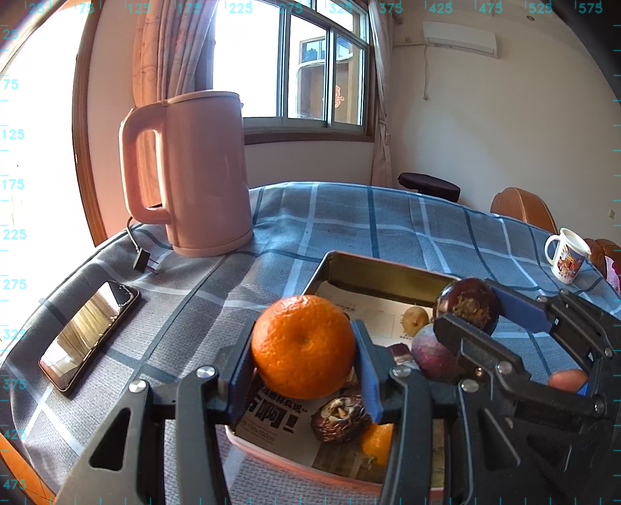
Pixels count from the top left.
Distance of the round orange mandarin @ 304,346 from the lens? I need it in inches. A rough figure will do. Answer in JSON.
{"answer_in": 3}
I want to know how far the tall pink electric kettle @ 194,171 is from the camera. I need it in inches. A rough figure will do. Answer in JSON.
{"answer_in": 10}
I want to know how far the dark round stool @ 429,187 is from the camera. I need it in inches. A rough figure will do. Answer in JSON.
{"answer_in": 68}
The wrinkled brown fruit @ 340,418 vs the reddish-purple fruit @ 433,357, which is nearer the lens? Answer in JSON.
{"answer": "wrinkled brown fruit"}
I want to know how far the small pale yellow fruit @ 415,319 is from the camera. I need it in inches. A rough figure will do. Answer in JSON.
{"answer_in": 8}
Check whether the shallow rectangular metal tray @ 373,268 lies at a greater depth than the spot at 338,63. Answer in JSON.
{"answer": false}
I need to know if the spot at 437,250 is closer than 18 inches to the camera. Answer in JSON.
{"answer": true}
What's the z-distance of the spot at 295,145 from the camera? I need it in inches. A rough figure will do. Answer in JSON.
{"answer_in": 53}
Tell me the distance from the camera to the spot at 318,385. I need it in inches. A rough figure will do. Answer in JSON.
{"answer_in": 3}
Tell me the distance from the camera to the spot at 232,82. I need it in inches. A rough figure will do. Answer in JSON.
{"answer_in": 36}
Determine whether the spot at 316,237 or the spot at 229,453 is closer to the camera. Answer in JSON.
{"answer": "spot at 229,453"}
